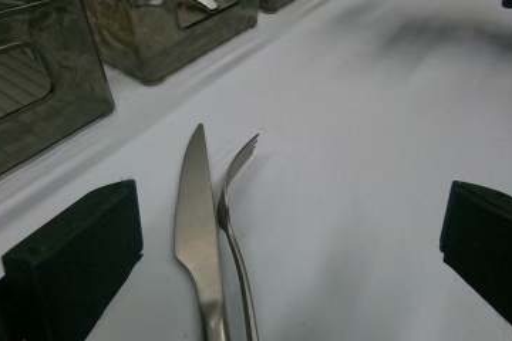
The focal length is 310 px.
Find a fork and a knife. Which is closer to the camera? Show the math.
Fork: pixel (243, 155), depth: about 18.6 cm
Knife: pixel (196, 246), depth: about 15.1 cm
Compare the depths: 15.1 < 18.6
Closer to the camera: knife
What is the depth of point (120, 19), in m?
0.204
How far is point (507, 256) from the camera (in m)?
0.069
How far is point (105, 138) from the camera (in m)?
0.198
